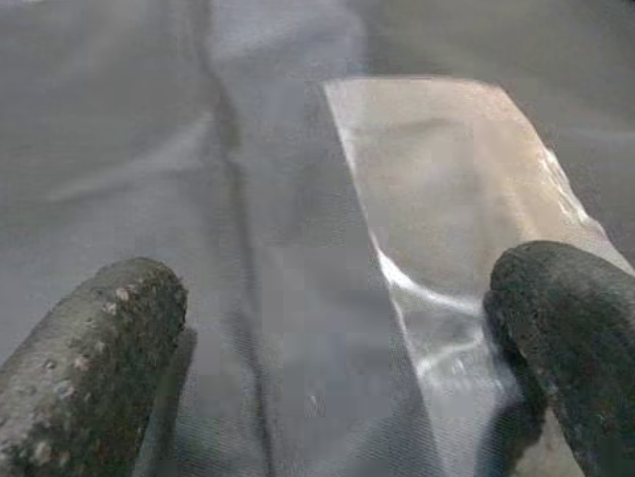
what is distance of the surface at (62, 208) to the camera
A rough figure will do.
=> 14 cm
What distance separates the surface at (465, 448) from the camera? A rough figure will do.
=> 10 cm
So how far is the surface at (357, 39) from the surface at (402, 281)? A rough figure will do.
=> 10 cm
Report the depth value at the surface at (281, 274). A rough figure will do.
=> 13 cm
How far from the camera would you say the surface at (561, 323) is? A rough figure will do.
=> 8 cm
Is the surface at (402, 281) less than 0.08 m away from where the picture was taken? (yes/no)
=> No
